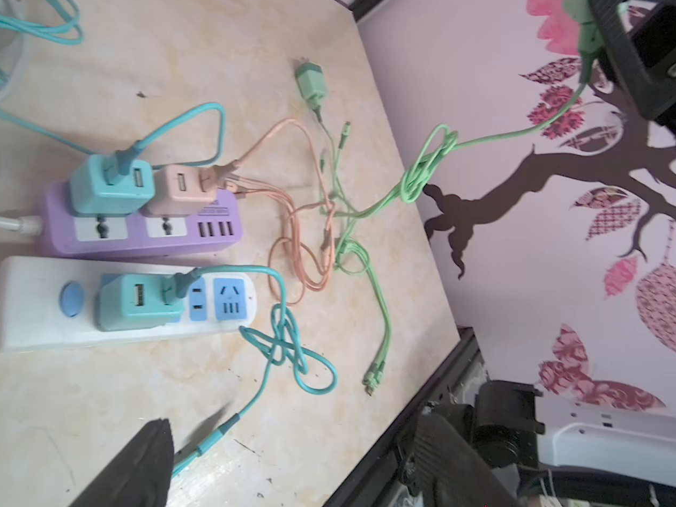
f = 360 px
### Were the plug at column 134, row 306 dragged directly away from the gripper, would it drift left or right in this view?
left

### Looking through the wrist camera, on which side of the gripper would you find the white power strip at column 34, row 324: right or left?
left

### Suppose the image is cut down the middle and the two halves trade places. Would the purple power strip at column 77, row 237 then sit in the left-hand half?
no

### If this image were projected onto a see-through screen, is the white power strip at column 34, row 324 on the right or left for viewers behind the screen?
right

